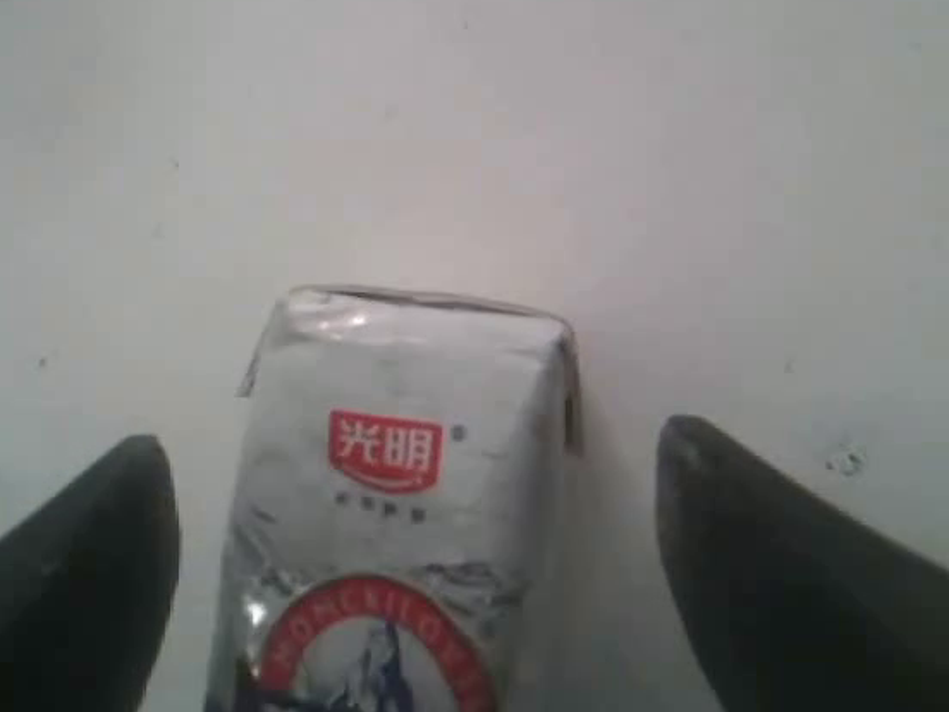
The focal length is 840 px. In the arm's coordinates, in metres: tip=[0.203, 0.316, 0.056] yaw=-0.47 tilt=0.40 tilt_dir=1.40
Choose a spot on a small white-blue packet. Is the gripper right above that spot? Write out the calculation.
Small white-blue packet: at (408, 494)
Going straight down, the gripper lands at: (407, 506)
Gap right in the picture ≈ 0.000 m
Gap up in the picture ≈ 0.002 m
Picture right, in the arm's axes = (cos(yaw), sin(yaw)) = (cos(-0.47), sin(-0.47)) = (0.892, -0.453)
Picture up, in the arm's axes = (-sin(yaw), cos(yaw)) = (0.453, 0.892)
Move = gap right × picture right + gap up × picture up = 0.000 × (0.892, -0.453) + 0.002 × (0.453, 0.892) = (0.001, 0.002) m
Target = tip + move = (0.203, 0.316) + (0.001, 0.002) = (0.204, 0.318) m
Length of the move = √(0.001² + 0.002²) = 0.002 m
Lined up (within 0.02 m)? 0.002 < 0.02, so yes
